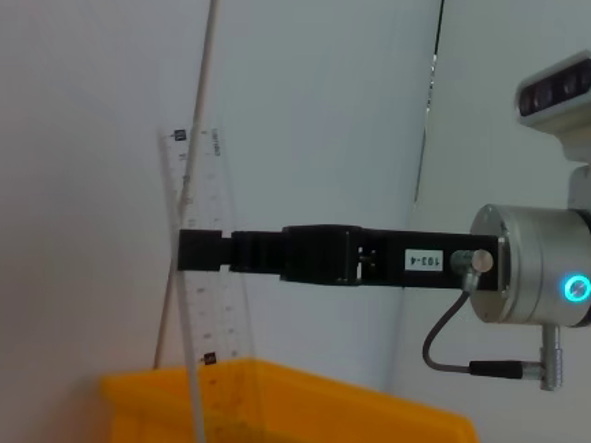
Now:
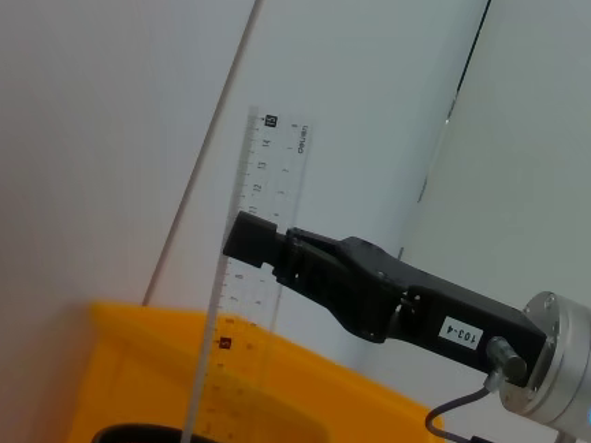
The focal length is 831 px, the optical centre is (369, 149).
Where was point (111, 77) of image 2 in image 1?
[73, 151]
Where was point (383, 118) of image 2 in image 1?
[360, 130]
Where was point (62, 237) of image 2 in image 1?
[56, 319]
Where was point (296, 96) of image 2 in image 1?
[266, 128]
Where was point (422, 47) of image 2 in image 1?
[384, 52]
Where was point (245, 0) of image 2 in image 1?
[194, 46]
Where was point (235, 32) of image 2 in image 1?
[191, 79]
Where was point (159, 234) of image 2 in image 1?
[155, 295]
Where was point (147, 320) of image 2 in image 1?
[160, 383]
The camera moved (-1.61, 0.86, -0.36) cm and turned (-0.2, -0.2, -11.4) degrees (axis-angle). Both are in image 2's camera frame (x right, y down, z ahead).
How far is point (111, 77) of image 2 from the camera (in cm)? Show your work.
Same point in image 1: (73, 151)
Lens distortion: small
Corrected for the turn = (73, 151) rotated by (0.2, 0.2, 11.4) degrees = (82, 90)
Shift in x = 82 - 111 = -29 px
Pixels from centre = 82 - 369 = -287 px
Depth = (focal length · move right - pixels from centre · move ahead) / shift = (831 · (-1.61) - (-287) · (-0.36)) / (-29) = (-1337.91 - 103.32) / (-29) = -1441.23 / (-29) = 49.7 cm
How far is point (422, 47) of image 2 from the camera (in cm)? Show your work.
Same point in image 1: (384, 52)
Lens distortion: small
Corrected for the turn = (384, 52) rotated by (0.2, 0.2, 11.4) degrees = (406, 54)
Shift in x = 406 - 422 = -16 px
Pixels from centre = 406 - 369 = 37 px
Depth = (focal length · move right - pixels from centre · move ahead) / shift = (831 · (-1.61) - 37 · (-0.36)) / (-16) = (-1337.91 - (-13.32)) / (-16) = -1324.59 / (-16) = 82.8 cm
